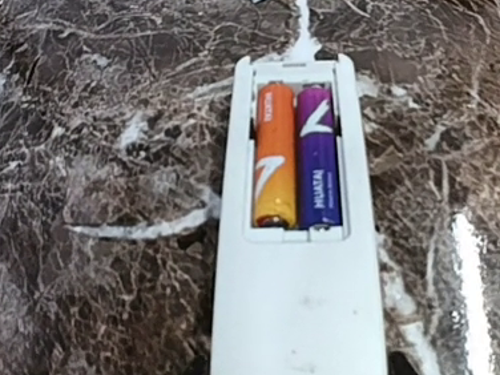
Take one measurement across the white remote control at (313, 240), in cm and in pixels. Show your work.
Physical span: about 3.5 cm
Opposite edges: (218, 240), (375, 240)
Apparent span = 375 - 218 = 157 px
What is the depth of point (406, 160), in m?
0.13
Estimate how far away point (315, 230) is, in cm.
10.0
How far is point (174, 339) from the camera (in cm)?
10.5
